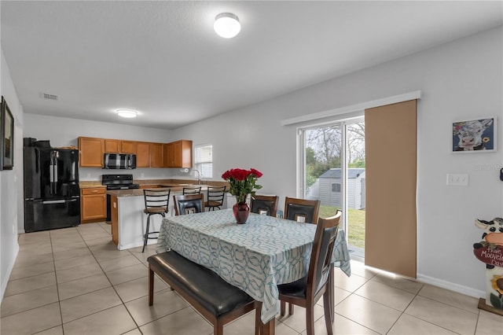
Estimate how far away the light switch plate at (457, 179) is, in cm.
246.3
